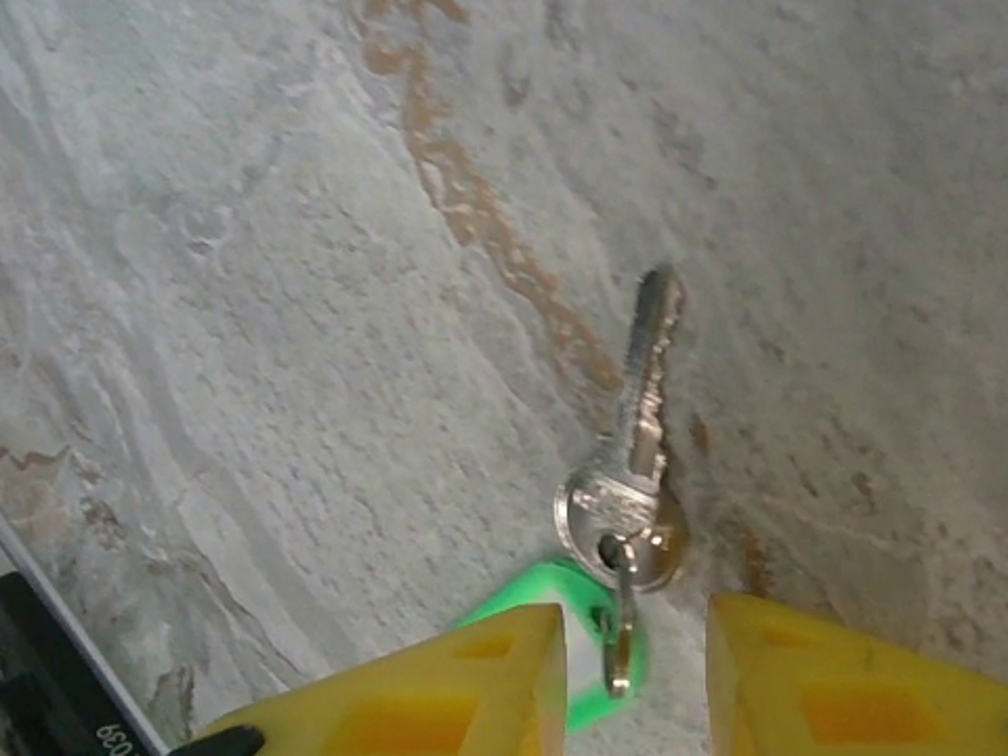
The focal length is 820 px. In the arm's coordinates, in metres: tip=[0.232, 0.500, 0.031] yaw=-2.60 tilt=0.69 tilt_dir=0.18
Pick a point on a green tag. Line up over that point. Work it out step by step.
Green tag: at (589, 660)
Going straight down, the gripper lands at: (683, 603)
Gap right in the image ≈ -0.015 m
Gap up in the image ≈ -0.013 m
Image right, in the arm's axes = (cos(yaw), sin(yaw)) = (cos(-2.60), sin(-2.60)) = (-0.857, -0.516)
Image up, in the arm's axes = (-sin(yaw), cos(yaw)) = (0.516, -0.857)
Move = gap right · image right + gap up · image up = -0.015 · (-0.857, -0.516) + (-0.013) · (0.516, -0.857) = (0.006, 0.019) m
New position = tip + move = (0.232, 0.500) + (0.006, 0.019) = (0.238, 0.519) m
Length of the move = √(0.006² + 0.019²) = 0.01992 m
Lined up already (within 0.02 m)? 0.01992 < 0.02, so yes
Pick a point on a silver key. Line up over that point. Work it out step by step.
Silver key: at (643, 423)
Going straight down, the gripper lands at: (683, 603)
Gap right in the image ≈ -0.005 m
Gap up in the image ≈ 0.023 m
Image right, in the arm's axes = (cos(yaw), sin(yaw)) = (cos(-2.60), sin(-2.60)) = (-0.857, -0.516)
Image up, in the arm's axes = (-sin(yaw), cos(yaw)) = (0.516, -0.857)
Move = gap right · image right + gap up · image up = -0.005 · (-0.857, -0.516) + 0.023 · (0.516, -0.857) = (0.016, -0.017) m
New position = tip + move = (0.232, 0.500) + (0.016, -0.017) = (0.248, 0.483) m
Length of the move = √(0.016² + (-0.017)²) = 0.023 m
Lined up already (within 0.02 m)? 0.023 ≥ 0.02, so no
